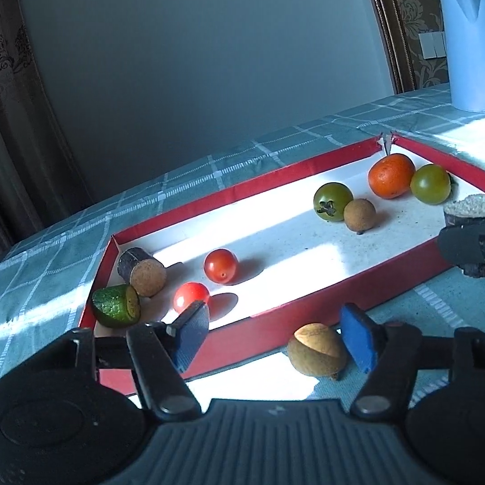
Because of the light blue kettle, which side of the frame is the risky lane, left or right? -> Right
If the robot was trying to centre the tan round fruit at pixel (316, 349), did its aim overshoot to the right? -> No
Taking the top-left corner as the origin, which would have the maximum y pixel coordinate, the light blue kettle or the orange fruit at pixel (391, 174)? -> The orange fruit
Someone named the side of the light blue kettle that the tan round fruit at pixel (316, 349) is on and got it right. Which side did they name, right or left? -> Left
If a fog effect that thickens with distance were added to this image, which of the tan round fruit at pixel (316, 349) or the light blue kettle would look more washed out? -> The light blue kettle
